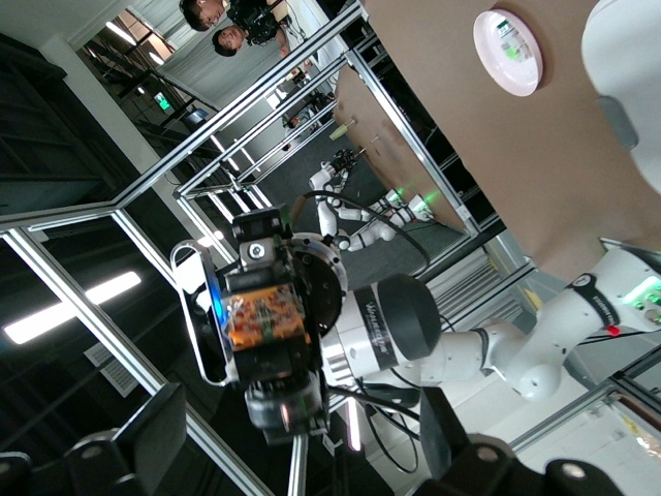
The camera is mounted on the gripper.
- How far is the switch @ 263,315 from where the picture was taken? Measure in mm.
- Around 243 millimeters
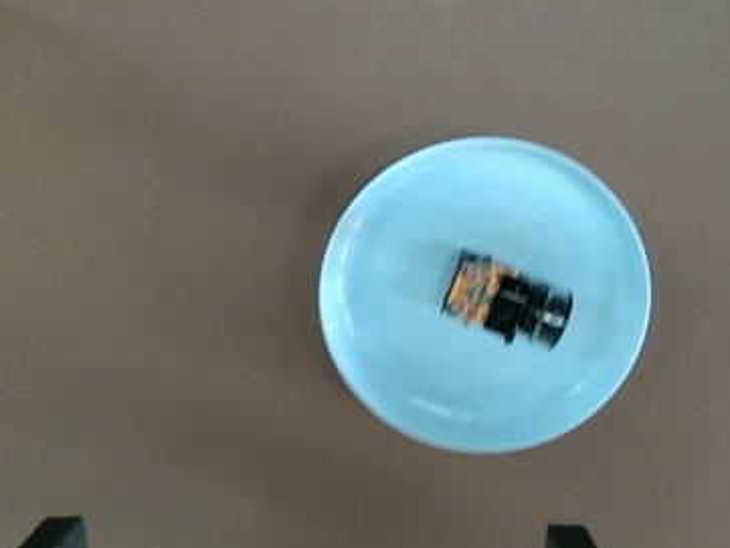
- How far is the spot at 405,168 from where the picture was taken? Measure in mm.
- Around 427 millimeters
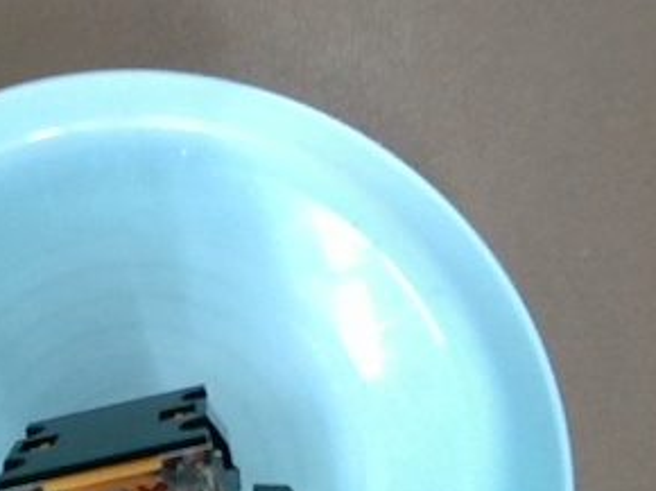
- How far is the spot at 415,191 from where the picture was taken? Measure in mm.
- Around 188 millimeters
